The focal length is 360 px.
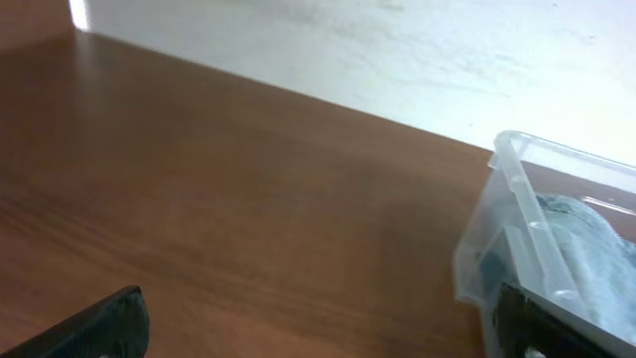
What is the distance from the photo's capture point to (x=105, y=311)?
3.11 inches

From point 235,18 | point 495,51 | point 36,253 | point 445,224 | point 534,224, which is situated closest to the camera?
point 534,224

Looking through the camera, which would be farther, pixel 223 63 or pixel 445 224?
pixel 223 63

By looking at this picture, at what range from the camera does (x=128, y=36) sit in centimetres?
64.9

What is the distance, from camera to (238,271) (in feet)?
0.989

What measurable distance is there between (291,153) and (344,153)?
76 millimetres

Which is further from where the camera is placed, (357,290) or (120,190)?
(120,190)

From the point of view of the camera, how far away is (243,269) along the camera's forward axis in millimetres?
303

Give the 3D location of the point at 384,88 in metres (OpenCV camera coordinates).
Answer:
(0.110, -0.150, 0.593)

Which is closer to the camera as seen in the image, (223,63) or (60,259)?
(60,259)

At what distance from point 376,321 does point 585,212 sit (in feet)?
0.607

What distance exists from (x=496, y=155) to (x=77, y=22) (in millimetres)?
736

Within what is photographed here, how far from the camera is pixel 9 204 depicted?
30.9cm

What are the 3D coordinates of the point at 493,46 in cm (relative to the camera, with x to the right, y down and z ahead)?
(26.0, -19.6, 52.2)

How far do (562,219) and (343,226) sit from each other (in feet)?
0.632

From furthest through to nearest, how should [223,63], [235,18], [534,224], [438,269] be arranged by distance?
[223,63] → [235,18] → [438,269] → [534,224]

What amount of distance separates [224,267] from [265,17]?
17.05 inches

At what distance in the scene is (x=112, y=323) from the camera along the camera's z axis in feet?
0.266

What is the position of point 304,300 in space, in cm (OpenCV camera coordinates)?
(-1.1, 9.8, 29.1)

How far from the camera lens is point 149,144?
0.419 m

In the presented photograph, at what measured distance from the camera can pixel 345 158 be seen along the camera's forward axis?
0.485 m

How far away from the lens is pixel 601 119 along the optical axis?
1.772 feet

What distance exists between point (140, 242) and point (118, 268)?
0.029m
